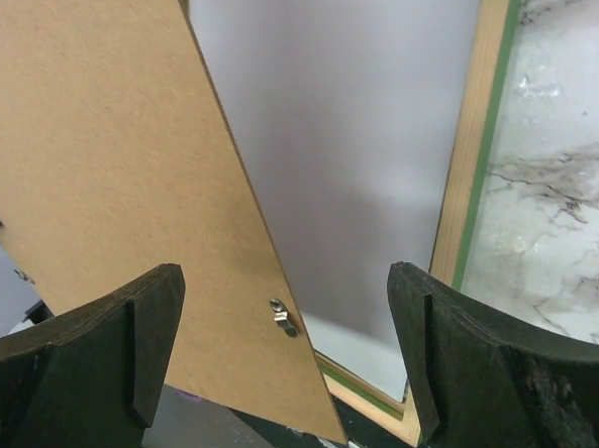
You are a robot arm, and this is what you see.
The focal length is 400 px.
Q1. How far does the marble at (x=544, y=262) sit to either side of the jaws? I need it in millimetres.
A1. The horizontal offset in the image from the tool tip to the marble at (x=544, y=262) is 151 millimetres right.

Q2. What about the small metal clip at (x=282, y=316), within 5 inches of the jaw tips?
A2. Yes

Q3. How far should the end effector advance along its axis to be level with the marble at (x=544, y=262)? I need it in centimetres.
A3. Moving straight along its axis, the tool tip reaches the level of the marble at (x=544, y=262) after 4.9 centimetres.

